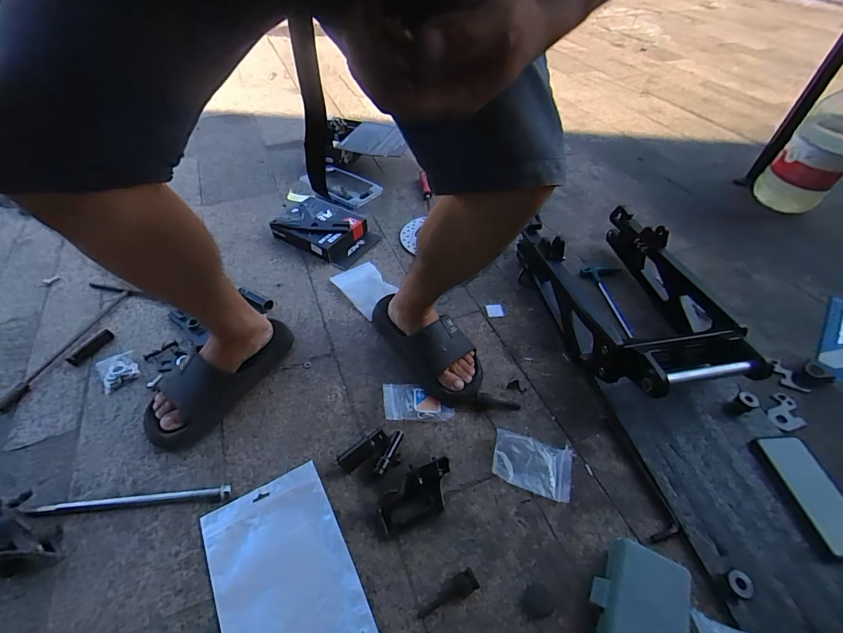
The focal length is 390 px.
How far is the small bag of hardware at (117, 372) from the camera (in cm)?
67.3
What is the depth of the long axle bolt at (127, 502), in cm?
53.7
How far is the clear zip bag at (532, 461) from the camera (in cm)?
59.6
